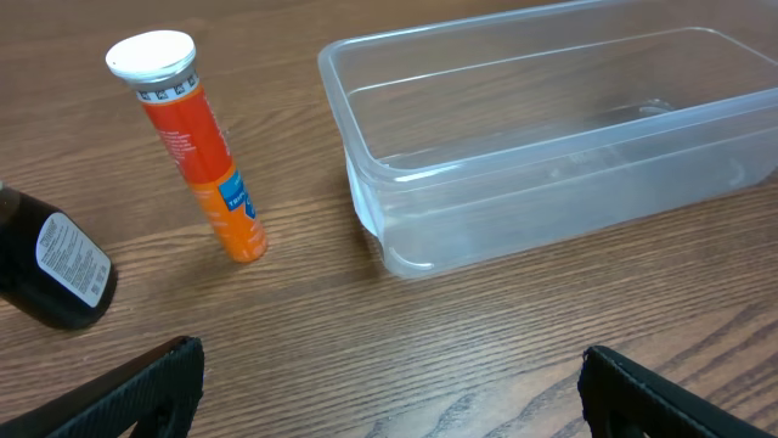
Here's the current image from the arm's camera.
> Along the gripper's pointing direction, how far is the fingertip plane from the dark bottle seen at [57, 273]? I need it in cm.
9.9 cm.
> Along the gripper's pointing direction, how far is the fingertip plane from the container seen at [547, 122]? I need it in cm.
27.9 cm.
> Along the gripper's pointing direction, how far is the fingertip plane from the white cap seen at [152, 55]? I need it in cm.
10.1 cm.
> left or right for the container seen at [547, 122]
Right.
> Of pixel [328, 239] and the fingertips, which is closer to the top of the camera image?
Pixel [328, 239].
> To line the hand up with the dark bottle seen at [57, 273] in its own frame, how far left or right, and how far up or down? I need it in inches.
Left: 6.8 in and down: 1.7 in.
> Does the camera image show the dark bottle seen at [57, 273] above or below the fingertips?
Above.
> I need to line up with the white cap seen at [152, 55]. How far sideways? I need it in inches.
Left: 3.8 in.
